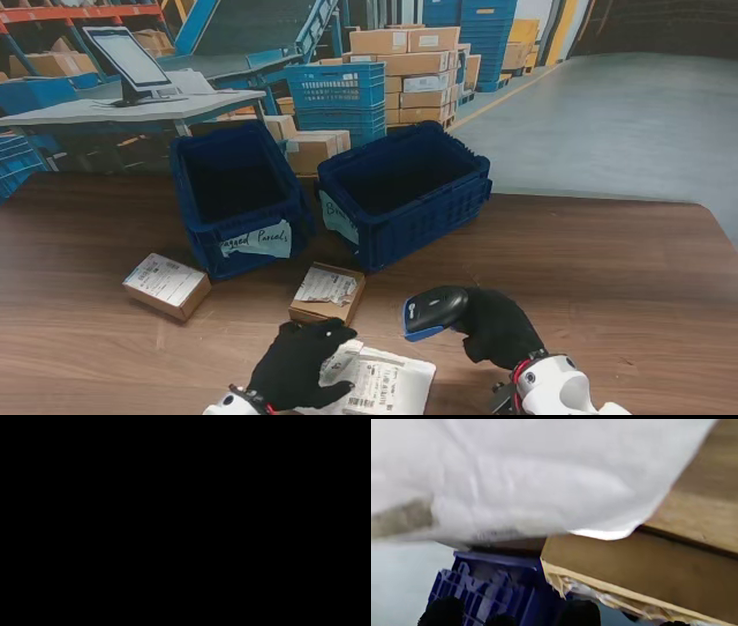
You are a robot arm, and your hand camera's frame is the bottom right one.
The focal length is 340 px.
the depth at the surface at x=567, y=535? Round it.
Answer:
~21 cm
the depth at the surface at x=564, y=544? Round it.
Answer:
~20 cm
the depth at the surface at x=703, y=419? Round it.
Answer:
~10 cm
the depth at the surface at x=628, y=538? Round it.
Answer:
~20 cm
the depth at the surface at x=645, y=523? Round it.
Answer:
~19 cm
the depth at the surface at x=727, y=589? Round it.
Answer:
~18 cm
